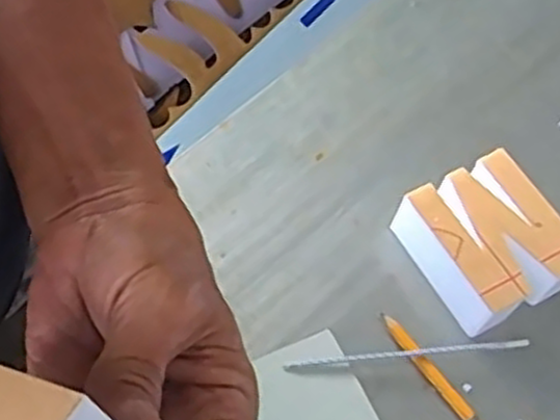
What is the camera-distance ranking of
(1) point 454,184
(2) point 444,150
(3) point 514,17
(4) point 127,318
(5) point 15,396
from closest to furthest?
(5) point 15,396
(4) point 127,318
(1) point 454,184
(2) point 444,150
(3) point 514,17

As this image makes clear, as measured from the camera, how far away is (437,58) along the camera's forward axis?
1.876ft

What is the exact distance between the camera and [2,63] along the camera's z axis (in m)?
0.308

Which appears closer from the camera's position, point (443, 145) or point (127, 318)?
point (127, 318)

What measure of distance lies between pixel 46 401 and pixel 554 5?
0.525 meters

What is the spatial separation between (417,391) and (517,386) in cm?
5.7

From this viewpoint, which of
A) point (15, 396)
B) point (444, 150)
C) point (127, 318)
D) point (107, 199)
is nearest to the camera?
point (15, 396)

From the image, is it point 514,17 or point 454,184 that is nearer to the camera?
point 454,184

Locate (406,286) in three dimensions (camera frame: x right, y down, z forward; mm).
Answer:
(75, 46, 484)

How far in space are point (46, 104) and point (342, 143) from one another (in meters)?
0.260

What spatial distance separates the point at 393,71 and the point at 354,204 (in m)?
0.114

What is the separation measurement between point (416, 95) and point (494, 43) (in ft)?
0.241

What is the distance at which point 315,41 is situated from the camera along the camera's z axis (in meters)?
1.538

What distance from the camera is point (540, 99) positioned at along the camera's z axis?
1.830 feet

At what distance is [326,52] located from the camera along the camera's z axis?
1.840ft

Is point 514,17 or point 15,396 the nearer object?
point 15,396

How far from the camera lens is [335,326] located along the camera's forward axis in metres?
0.463

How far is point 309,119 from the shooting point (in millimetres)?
533

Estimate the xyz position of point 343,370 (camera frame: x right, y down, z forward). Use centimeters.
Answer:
(3.5, 9.1, 45.2)

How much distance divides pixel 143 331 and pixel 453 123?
14.01 inches

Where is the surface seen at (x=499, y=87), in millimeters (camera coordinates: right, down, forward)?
(150, -84, 561)

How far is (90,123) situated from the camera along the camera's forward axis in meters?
0.300

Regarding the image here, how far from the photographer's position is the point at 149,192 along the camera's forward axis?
29.6 cm
